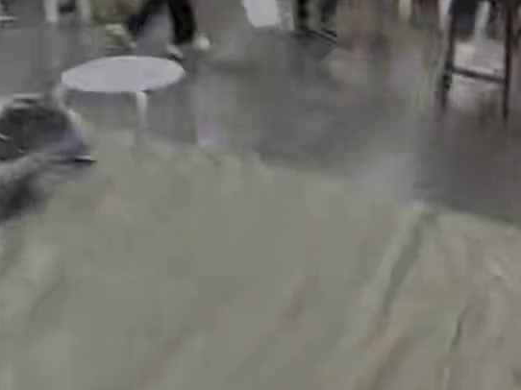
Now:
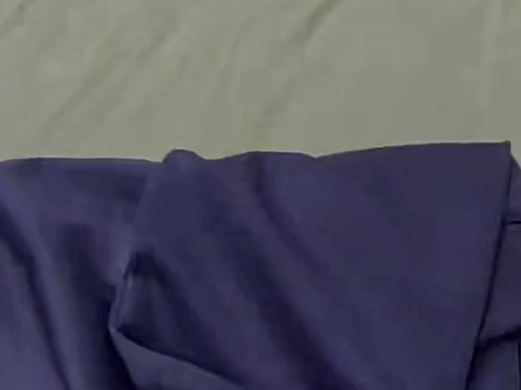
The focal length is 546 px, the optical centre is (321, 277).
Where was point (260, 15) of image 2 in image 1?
out of view
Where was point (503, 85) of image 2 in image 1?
out of view
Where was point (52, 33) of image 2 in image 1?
out of view
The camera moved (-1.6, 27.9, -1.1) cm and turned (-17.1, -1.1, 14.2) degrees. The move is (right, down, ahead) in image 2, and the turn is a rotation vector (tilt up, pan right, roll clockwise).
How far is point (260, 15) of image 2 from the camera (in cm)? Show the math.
Match in image 1: out of view, so can't triangulate
Depth ~ 43.7 cm
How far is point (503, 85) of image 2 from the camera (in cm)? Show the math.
Match in image 1: out of view, so can't triangulate
Depth ~ 35.2 cm
